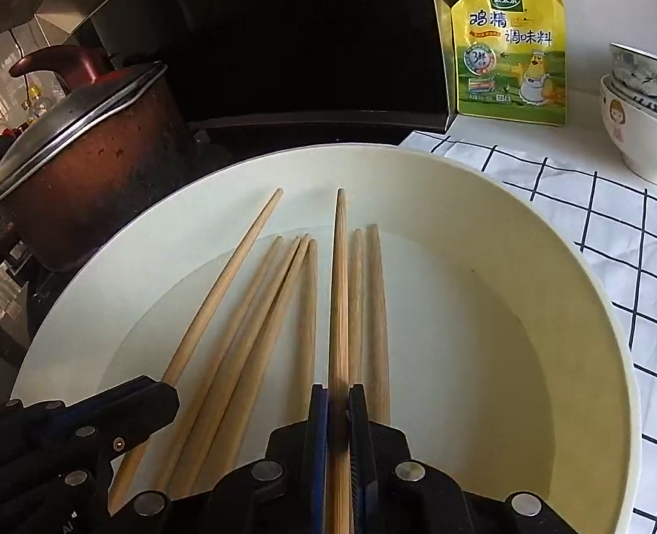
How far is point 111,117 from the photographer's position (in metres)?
0.199

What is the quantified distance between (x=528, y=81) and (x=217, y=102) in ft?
1.394

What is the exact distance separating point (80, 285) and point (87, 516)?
174mm

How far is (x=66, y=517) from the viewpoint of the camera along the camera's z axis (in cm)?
5.8

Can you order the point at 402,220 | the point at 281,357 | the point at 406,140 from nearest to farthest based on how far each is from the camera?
1. the point at 281,357
2. the point at 402,220
3. the point at 406,140

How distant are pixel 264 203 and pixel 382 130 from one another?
0.688 ft

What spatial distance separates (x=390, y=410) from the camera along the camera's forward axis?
0.153 metres

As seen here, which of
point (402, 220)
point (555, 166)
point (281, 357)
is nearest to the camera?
point (281, 357)

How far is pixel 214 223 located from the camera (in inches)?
9.56

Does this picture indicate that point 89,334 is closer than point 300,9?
Yes

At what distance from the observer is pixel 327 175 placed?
8.71 inches

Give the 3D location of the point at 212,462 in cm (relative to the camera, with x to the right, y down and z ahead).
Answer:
(-5.6, 9.0, 15.2)

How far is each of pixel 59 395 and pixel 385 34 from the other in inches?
16.22

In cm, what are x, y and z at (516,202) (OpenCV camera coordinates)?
(8.1, -3.0, 14.5)

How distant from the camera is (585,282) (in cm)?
11.1

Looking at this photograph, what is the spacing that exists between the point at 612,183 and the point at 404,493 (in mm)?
294

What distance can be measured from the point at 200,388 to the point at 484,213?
0.170 metres

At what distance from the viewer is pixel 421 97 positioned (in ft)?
1.189

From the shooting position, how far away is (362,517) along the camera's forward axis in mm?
65

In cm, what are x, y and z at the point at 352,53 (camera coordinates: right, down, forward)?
(2.5, -23.6, 36.0)

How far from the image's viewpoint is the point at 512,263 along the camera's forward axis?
16.1 cm

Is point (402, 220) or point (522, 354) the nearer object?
point (522, 354)

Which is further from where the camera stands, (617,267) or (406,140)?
(406,140)
